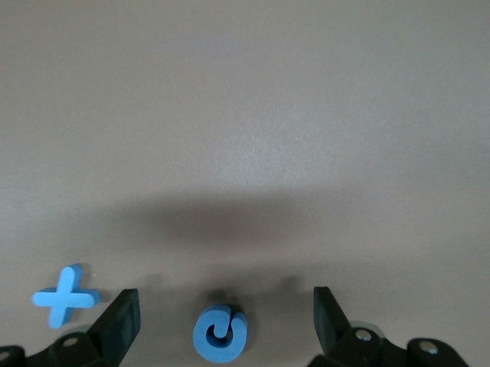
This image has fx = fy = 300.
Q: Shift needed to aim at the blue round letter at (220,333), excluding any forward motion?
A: left by 4 mm; down by 22 mm
